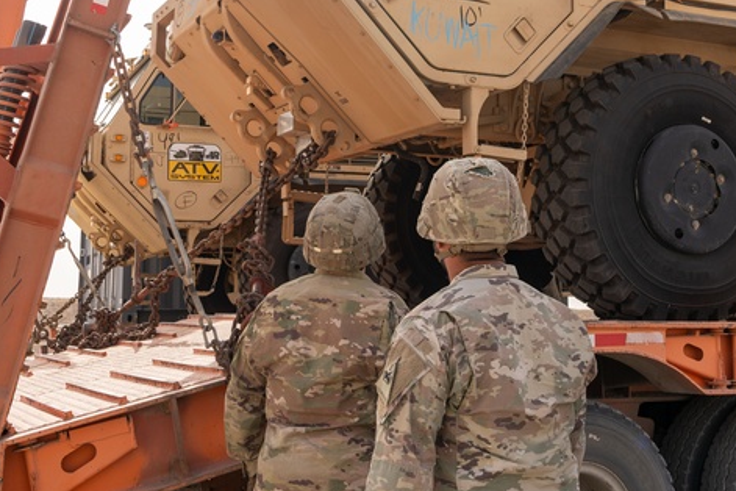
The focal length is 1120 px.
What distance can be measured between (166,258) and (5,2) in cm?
749

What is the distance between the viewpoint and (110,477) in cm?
427

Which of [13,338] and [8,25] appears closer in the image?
[13,338]

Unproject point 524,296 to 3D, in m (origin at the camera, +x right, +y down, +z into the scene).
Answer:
(0.41, 0.13, 2.90)

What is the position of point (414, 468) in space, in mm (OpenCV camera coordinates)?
(114, 523, 2695)

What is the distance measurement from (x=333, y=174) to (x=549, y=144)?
4.56m

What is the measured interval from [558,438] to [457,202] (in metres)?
0.66

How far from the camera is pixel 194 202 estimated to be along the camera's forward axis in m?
11.0

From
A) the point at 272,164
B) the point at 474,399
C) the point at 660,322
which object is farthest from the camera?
the point at 272,164

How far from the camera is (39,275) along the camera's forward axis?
13.5 feet

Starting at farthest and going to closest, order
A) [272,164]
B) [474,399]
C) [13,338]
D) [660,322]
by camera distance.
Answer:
[272,164], [660,322], [13,338], [474,399]

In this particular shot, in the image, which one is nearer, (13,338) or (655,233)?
(13,338)

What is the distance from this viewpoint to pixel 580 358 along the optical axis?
115 inches

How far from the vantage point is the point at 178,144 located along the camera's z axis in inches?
434

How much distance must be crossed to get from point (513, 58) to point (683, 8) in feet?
3.48

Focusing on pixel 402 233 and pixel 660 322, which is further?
pixel 402 233

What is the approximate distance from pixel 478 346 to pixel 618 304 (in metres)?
2.45

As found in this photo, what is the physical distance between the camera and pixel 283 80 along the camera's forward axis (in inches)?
212

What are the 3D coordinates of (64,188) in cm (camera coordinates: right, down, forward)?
(-109, -21, 414)

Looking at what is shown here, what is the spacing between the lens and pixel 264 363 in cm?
386

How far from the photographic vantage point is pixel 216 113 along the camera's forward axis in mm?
6020

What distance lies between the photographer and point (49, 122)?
4131 mm

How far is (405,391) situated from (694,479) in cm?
298
